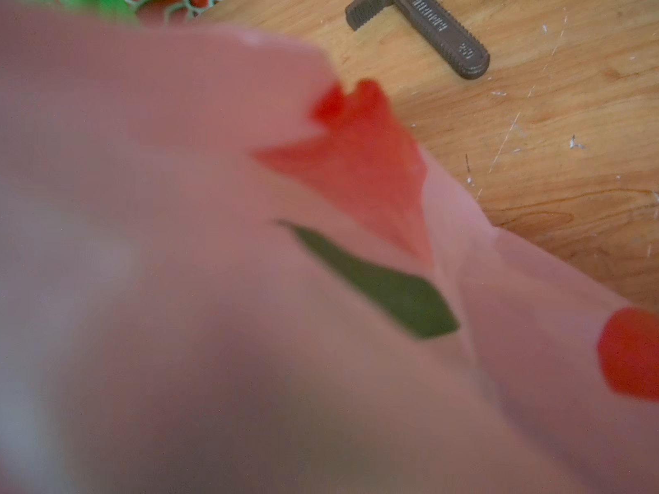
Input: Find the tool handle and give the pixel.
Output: [435, 38]
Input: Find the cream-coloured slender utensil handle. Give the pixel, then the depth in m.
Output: can't see any cream-coloured slender utensil handle
